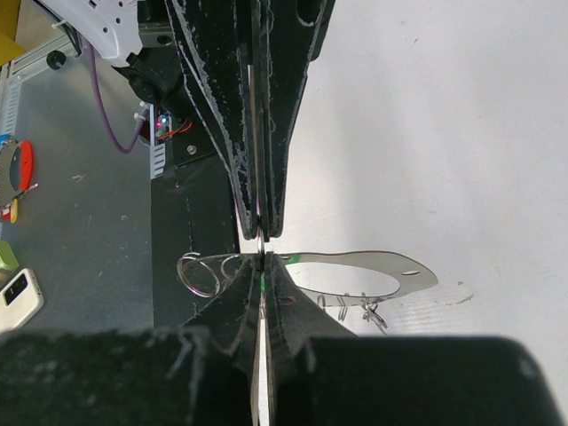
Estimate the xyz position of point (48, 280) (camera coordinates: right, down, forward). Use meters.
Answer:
(-0.376, 0.108, 0.590)

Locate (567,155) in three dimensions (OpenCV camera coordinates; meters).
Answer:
(0.279, -0.056, 0.388)

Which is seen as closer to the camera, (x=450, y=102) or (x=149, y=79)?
(x=450, y=102)

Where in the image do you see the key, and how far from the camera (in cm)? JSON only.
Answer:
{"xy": [372, 314], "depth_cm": 40.4}

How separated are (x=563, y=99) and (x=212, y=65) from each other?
1.413ft

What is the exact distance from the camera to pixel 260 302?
10.0cm

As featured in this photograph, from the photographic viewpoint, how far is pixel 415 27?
0.496 meters

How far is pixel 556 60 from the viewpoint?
1.381 ft

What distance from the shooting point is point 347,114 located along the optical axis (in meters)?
0.491

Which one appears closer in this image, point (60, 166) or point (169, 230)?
point (169, 230)

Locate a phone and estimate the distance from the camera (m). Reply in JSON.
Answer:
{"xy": [0, 306], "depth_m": 0.592}

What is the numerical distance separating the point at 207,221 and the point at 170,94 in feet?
0.625

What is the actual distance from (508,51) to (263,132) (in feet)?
1.438

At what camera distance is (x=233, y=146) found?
12.8 centimetres

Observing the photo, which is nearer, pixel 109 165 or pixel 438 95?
pixel 438 95

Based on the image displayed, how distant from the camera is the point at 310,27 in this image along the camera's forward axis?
11.4cm

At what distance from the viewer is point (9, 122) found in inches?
30.37

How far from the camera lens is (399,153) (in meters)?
0.450

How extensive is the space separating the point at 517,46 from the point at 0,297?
2.665ft
